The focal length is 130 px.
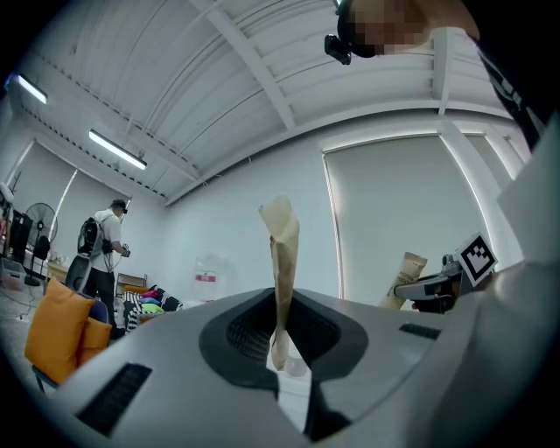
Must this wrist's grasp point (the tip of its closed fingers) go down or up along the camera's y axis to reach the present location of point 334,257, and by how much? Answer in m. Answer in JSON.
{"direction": "down", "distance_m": 0.189}

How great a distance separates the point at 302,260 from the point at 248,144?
1768mm

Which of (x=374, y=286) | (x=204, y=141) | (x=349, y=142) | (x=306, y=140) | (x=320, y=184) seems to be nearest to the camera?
(x=374, y=286)

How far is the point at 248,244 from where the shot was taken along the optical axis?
1.31 metres

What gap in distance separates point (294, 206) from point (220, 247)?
0.99 meters

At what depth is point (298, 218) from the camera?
3.815 feet

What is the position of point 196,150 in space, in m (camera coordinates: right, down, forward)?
(-1.423, -1.256, 1.873)

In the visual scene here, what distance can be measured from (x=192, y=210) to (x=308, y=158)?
2.29 m

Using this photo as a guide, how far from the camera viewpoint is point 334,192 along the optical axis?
130.7 centimetres

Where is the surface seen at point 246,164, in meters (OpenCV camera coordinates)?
(-0.532, -0.961, 1.967)

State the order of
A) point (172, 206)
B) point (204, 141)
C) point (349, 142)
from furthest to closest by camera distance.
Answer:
point (172, 206)
point (204, 141)
point (349, 142)

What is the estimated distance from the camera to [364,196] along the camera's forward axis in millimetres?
1147

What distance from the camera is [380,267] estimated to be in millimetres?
884

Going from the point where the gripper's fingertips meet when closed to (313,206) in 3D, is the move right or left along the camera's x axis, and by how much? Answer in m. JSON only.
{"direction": "right", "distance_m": 0.293}

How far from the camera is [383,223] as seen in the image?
3.238ft

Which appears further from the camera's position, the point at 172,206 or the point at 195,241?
the point at 172,206

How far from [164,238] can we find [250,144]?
9.985ft

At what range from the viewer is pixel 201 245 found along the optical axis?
1715mm

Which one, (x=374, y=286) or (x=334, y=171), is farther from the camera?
(x=334, y=171)

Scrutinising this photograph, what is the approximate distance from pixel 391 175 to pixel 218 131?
7.444 feet

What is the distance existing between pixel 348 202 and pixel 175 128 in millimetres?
2564

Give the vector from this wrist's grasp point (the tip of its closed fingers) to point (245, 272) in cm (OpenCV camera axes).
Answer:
(-33.6, 41.1, 109.4)

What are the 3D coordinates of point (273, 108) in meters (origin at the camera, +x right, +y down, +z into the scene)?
(-0.078, -1.432, 1.331)

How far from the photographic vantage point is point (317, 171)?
4.160ft

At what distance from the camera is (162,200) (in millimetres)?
3141

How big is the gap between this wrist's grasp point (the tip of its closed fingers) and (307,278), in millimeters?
912

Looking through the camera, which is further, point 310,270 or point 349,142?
point 349,142
